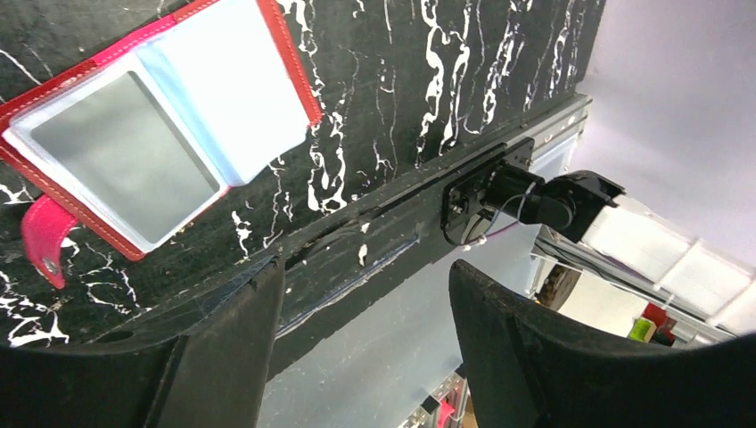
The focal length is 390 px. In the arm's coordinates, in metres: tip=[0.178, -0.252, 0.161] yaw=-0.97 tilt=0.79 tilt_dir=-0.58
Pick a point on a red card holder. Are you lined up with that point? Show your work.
Red card holder: at (59, 209)
Spot straight below the gripper: (210, 152)
Gap right in the image ~ -0.080 m
Gap up in the image ~ -0.009 m
Image right, in the arm's axes = (cos(yaw), sin(yaw)) = (cos(-0.97), sin(-0.97)) = (0.565, -0.825)
Image up, in the arm's axes = (-sin(yaw), cos(yaw)) = (0.825, 0.565)
Move = gap right * image right + gap up * image up = -0.080 * (0.565, -0.825) + (-0.009) * (0.825, 0.565) = (-0.053, 0.061) m
New position = tip + move = (0.178, -0.252) + (-0.053, 0.061) = (0.125, -0.191) m
Length of the move = sqrt((-0.053)**2 + 0.061**2) = 0.081 m
Lined up (within 0.02 m)? 0.081 >= 0.02, so no
